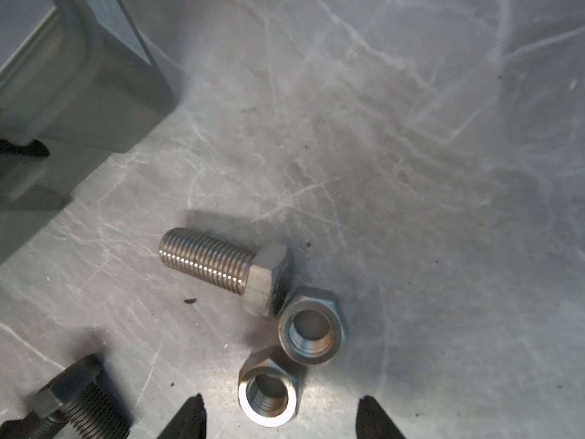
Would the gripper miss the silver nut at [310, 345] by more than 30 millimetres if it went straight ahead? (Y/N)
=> N
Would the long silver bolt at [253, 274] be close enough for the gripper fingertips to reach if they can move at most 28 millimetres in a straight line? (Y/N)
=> N
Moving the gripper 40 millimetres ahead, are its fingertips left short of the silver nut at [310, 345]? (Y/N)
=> N
